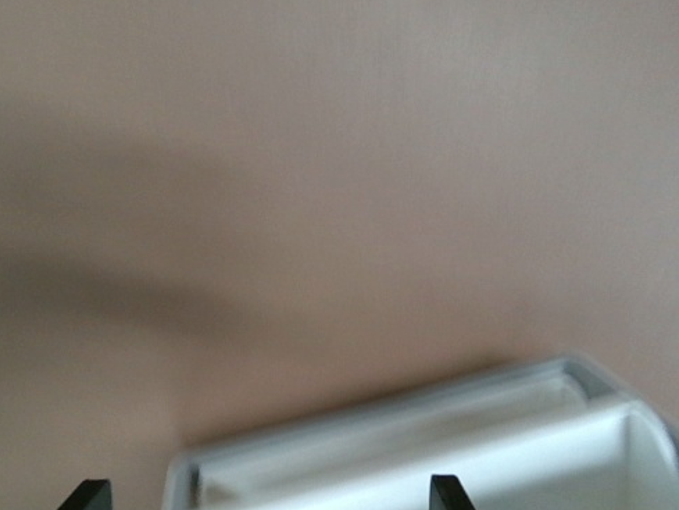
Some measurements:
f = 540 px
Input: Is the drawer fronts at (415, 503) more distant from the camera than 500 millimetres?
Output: no
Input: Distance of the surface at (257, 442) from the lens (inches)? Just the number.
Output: 13.6
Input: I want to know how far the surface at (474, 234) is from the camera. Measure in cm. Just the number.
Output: 33.9
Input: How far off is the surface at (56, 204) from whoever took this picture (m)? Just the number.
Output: 0.287
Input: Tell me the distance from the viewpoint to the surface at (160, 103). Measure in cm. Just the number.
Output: 28.1
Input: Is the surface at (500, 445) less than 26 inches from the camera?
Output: yes
